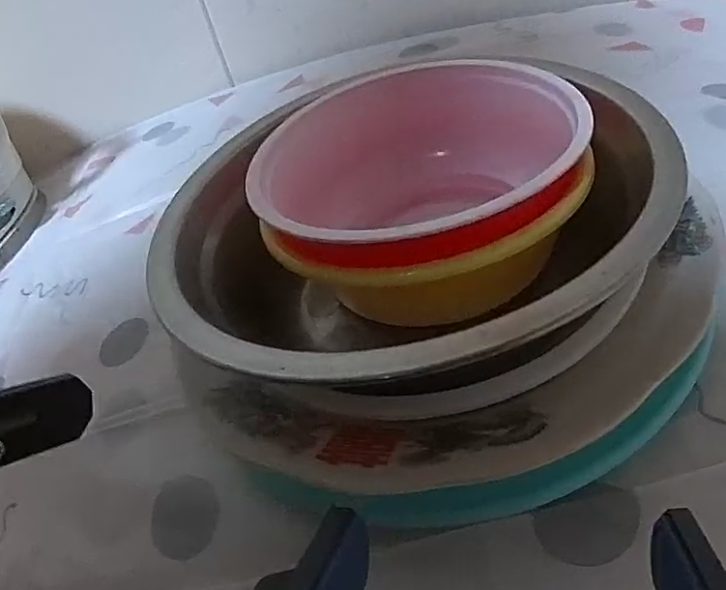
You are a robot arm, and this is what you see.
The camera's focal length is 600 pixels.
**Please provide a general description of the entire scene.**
A stack of bowls and plates in several colours stands on a surface with a pale, patterned covering. Small pink, red and yellow bowls are nested at the top, with a metal bowl, a decorated pale plate and a teal item beneath them. Dark gripper parts are visible along the left and lower edges, and a pale wall is in the background.

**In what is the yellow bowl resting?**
The yellow bowl is resting inside a larger, silver-grey metal bowl.

**Depth ordering question: the surface at column 700, row 504 in front of the surface at column 290, row 68 relative to the camera?**
yes

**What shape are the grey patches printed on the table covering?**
The grey patches are round or oval.

